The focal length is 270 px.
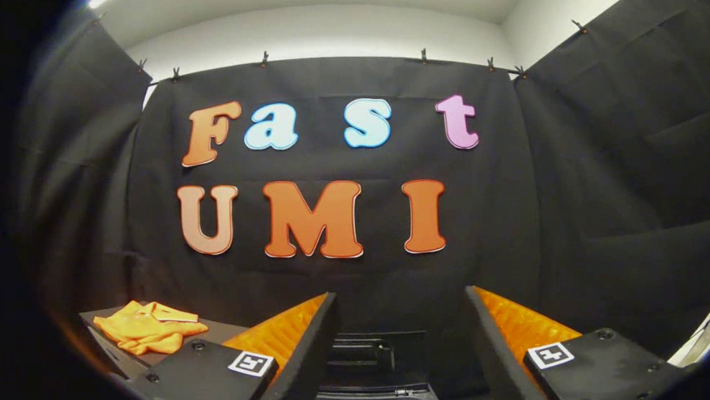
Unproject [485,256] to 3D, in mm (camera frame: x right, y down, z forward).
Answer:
(510, 267, 941)

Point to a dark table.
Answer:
[222, 329]

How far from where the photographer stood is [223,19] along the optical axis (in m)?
1.331

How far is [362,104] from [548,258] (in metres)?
1.104

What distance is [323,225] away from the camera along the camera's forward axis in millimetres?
948

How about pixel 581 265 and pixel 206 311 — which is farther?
pixel 206 311

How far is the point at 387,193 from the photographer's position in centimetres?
97.4

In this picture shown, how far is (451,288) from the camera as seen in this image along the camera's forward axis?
0.926m

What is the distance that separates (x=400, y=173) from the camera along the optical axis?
0.992m

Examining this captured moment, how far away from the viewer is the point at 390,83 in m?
1.098

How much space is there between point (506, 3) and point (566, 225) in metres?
1.878

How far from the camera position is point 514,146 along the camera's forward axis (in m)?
1.003

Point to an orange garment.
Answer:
(149, 328)

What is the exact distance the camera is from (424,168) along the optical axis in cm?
99.9

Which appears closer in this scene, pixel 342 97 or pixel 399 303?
pixel 399 303

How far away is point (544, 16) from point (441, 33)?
0.730 meters

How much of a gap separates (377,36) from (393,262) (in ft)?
4.753

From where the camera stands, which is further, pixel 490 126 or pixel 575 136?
pixel 490 126

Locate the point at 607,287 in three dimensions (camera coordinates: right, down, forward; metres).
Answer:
(0.849, 0.378, 0.553)
